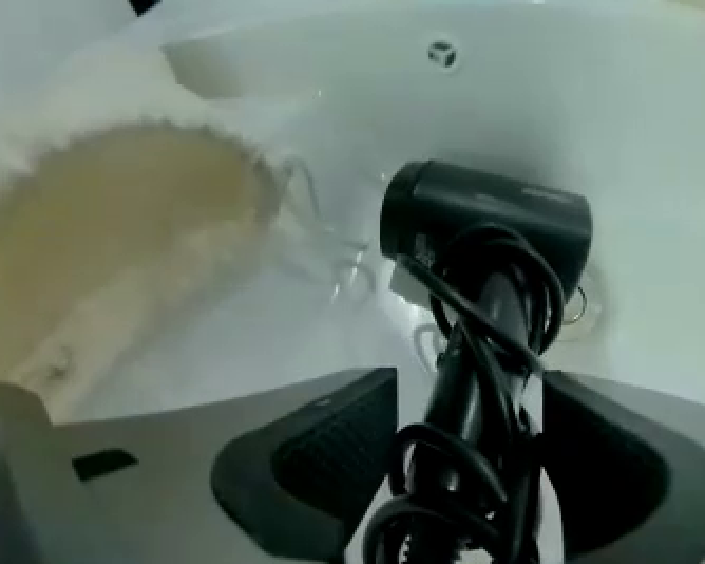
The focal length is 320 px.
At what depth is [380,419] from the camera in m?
0.109

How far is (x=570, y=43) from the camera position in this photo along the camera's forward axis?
0.105 m

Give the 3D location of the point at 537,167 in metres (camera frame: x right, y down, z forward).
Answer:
(0.113, -0.071, 0.168)

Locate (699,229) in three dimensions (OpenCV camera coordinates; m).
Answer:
(0.230, -0.025, 0.130)

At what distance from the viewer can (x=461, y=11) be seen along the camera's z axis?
0.127 metres

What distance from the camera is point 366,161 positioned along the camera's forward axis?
0.766ft

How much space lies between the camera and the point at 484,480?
8.4 cm

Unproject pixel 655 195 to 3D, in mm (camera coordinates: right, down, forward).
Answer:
(190, -49, 136)

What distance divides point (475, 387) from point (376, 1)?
216 millimetres

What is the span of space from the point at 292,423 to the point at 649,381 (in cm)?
20.5

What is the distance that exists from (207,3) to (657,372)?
0.481m

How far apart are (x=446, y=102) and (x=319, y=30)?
9.6 centimetres

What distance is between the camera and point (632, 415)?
0.058 meters

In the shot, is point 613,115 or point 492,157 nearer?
point 613,115

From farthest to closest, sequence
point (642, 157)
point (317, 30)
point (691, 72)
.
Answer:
1. point (317, 30)
2. point (642, 157)
3. point (691, 72)

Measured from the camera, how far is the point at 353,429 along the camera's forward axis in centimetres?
9.6

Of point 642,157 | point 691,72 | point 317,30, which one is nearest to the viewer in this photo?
point 691,72

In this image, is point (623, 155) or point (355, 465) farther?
point (623, 155)

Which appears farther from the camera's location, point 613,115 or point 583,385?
point 613,115

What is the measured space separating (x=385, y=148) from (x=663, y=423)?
0.218 m

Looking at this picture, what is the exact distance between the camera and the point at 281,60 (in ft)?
0.640

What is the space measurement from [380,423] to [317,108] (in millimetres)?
202

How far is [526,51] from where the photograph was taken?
0.121 meters
